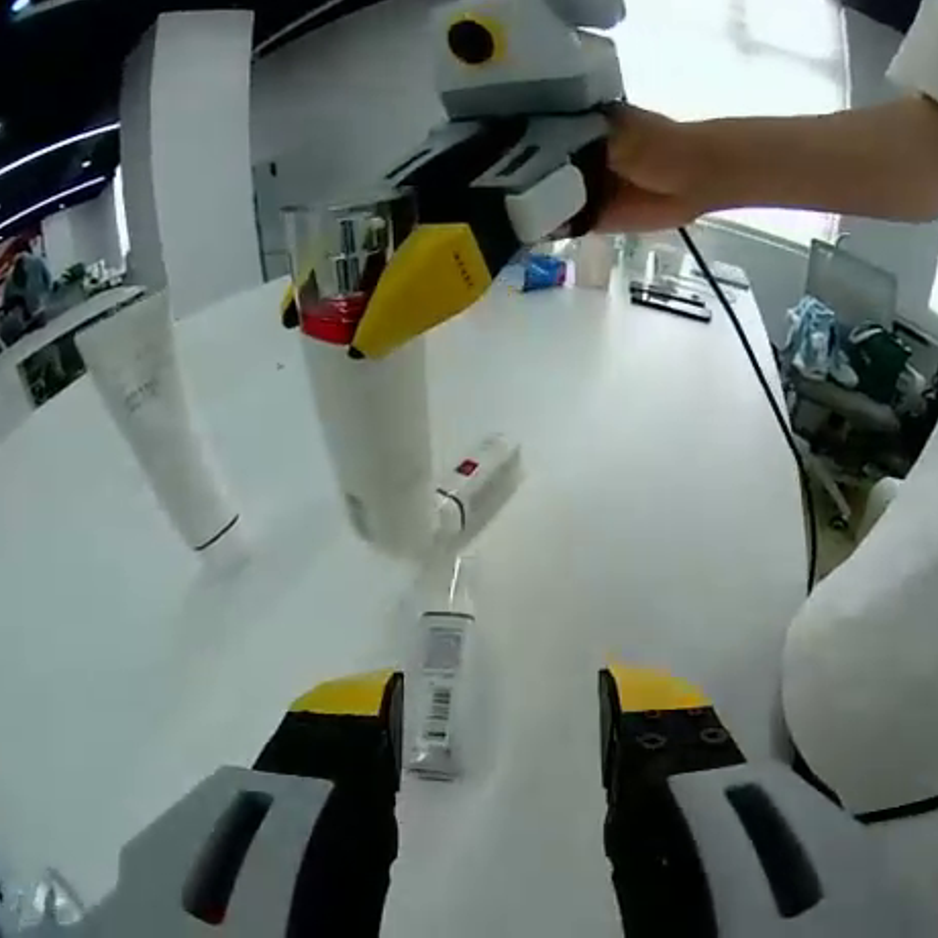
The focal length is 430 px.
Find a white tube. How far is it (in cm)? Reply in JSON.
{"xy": [374, 408], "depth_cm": 15.1}
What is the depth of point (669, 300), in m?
0.75
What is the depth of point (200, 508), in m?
0.22
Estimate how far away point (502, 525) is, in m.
0.30
